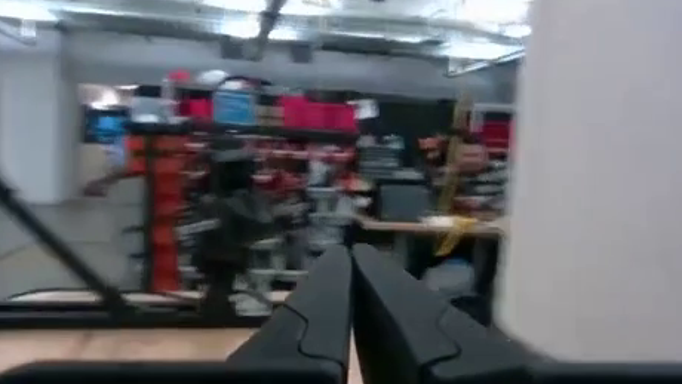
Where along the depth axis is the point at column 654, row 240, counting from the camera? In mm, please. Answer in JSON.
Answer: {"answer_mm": 241}
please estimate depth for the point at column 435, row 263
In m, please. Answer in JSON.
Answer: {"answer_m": 2.831}
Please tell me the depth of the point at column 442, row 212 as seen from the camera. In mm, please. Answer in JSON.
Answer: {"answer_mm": 2660}
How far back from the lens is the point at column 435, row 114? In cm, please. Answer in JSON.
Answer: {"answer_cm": 456.6}
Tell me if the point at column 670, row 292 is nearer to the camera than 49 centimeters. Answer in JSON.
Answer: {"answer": true}
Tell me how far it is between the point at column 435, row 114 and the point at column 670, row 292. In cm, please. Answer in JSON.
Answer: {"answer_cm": 445.3}
